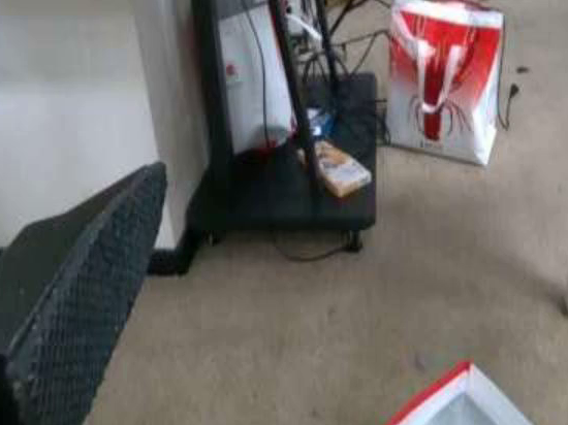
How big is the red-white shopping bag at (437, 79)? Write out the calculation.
Physical span ~ 26.9 cm
Edge pixels: (390, 76), (497, 84)
Span in pixels = sqrt((497 - 390)**2 + (84 - 76)**2) = 107 px
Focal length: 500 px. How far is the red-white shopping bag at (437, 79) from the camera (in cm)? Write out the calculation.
Depth = focal length * physical span / span in pixels = 500 * 26.9 / 107 = 125.7 cm
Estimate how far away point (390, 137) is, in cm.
137.3
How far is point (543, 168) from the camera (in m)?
1.27
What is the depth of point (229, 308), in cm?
95.8
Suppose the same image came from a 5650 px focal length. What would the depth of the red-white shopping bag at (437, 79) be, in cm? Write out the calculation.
Depth = focal length * physical span / span in pixels = 5650 * 26.9 / 107 = 1420.4 cm
